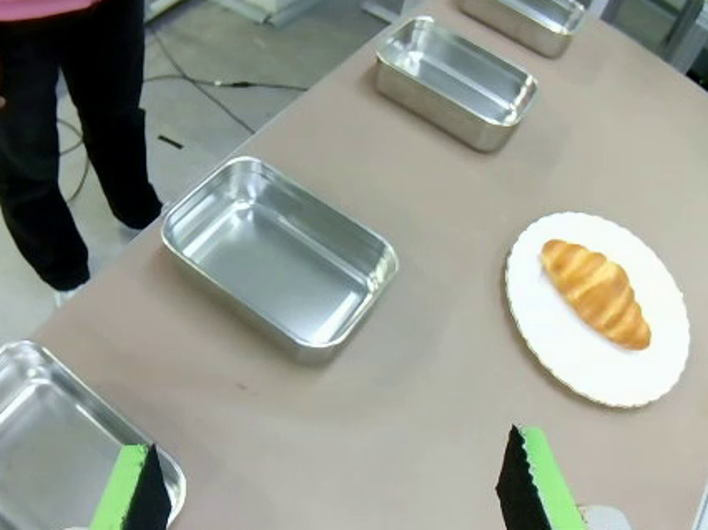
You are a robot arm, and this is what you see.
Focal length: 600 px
Input: Need depth of the bread @ column 595, row 293 from the camera. (Unit: m)
Output: 0.567 m
Input: Report the point-to-point distance between pixel column 582, row 331 and the bread @ column 595, row 293. (Unit: m)
Output: 0.040 m
Input: How far do you reckon pixel column 647, row 248 is from pixel column 680, row 333, in m?
Output: 0.105 m
